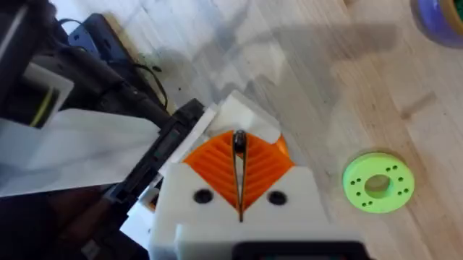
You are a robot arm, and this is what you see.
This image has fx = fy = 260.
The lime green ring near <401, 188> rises 2 cm from the work surface.
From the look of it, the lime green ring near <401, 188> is 36 cm from the camera.
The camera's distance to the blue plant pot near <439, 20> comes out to 26 cm.
